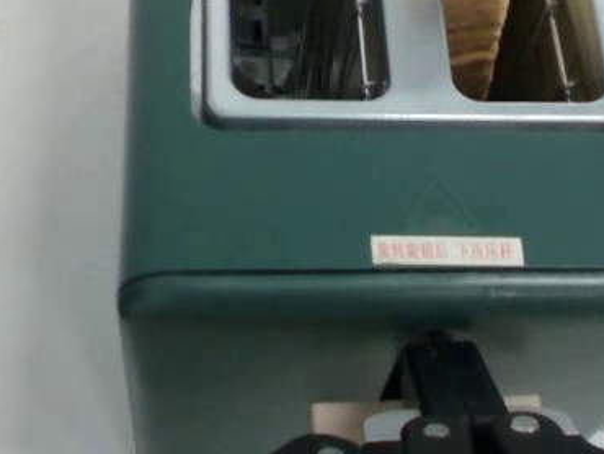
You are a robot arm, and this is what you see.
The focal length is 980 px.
### Which lies at a shorter distance from the camera: pixel (67, 229) or pixel (340, 281)? Tell me briefly.
The nearer one is pixel (340, 281).

### what depth is pixel (492, 177) at
Use centimeters. Tell me briefly.
Maybe 20.6 cm.

### Tell me how far into the scene pixel (528, 56) sits, measured from the camera. Use centimeters. Tell me briefly.
Pixel (528, 56) sits about 26.4 cm away.

### Pixel (222, 446) or pixel (266, 392): which one is nearer the camera? Tell me briefly.
Pixel (266, 392) is closer.

### Estimate, in the real 3D scene, the distance from pixel (528, 56) to pixel (222, 446). Use centimeters. Tell me briefly.
13.3 cm or so.

### Distance of pixel (369, 17) from the lens in centimeters? Tell me briefly.
I'd say 23.9 cm.

### Checking: how far is pixel (340, 281) from pixel (266, 392) in centimeters? Tell me briefly.
It's about 5.0 cm.

